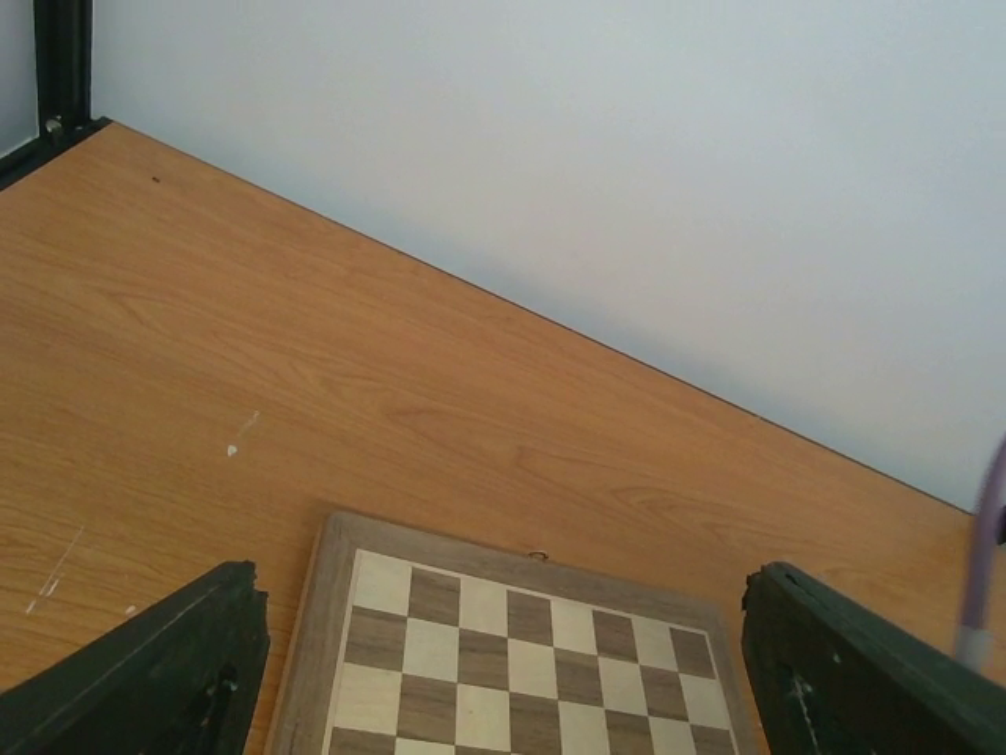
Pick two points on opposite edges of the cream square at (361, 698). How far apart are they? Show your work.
Real size ≈ 2.9 cm
Opposite edges: (338, 694), (397, 704)
Size in pixels = √((397 − 338)² + (704 − 694)²) = 60 px
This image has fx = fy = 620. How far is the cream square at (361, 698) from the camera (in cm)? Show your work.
Distance from the camera = focal length × real size ÷ size in pixels = 620 × 2.9 ÷ 60 = 30.0 cm
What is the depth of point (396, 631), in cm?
32.4
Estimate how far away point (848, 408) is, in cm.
72.4
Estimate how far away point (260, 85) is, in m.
0.530
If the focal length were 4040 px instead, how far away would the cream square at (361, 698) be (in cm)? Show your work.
Distance from the camera = focal length × real size ÷ size in pixels = 4040 × 2.9 ÷ 60 = 195.3 cm
